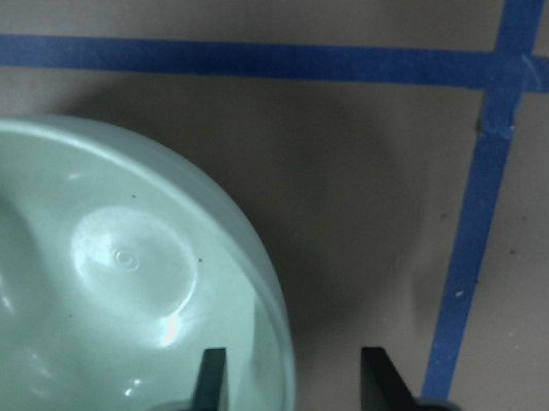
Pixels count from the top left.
| d(the spot at (509, 409), the spot at (453, 326)) (cm) | 4 |
| the spot at (134, 22) distance to camera (cm) | 14 |
| camera-nearest of the spot at (319, 177) and the spot at (117, 384) | spot at (319, 177) |
| range to the spot at (453, 326) (cm) | 17 |
| the spot at (103, 60) depth (cm) | 15 |
| range the spot at (396, 107) to the spot at (319, 177) (cm) | 3 |
